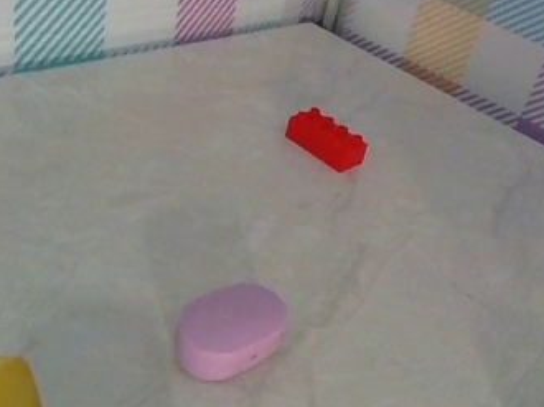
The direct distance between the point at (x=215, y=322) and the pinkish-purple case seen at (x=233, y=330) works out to 0.01 m.
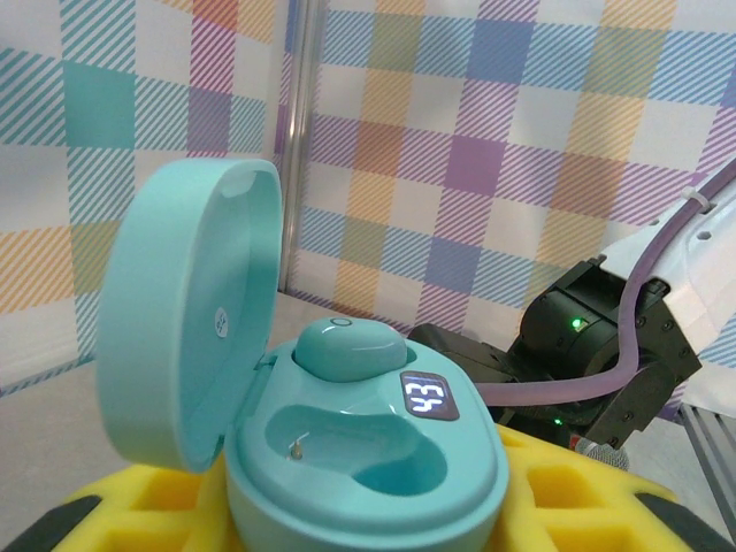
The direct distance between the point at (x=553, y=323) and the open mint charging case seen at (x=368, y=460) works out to 0.23 m.
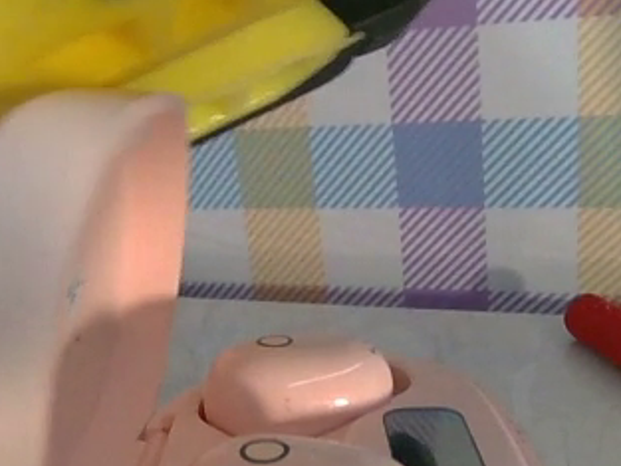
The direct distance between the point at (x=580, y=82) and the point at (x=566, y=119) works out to 0.04 m.
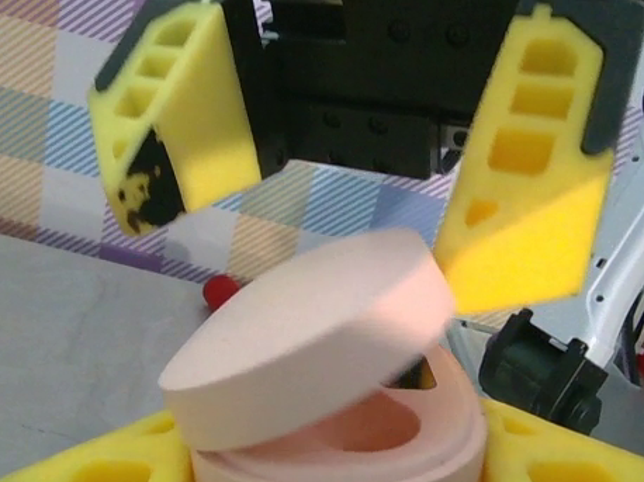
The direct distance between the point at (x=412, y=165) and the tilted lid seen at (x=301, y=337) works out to 0.12 m.
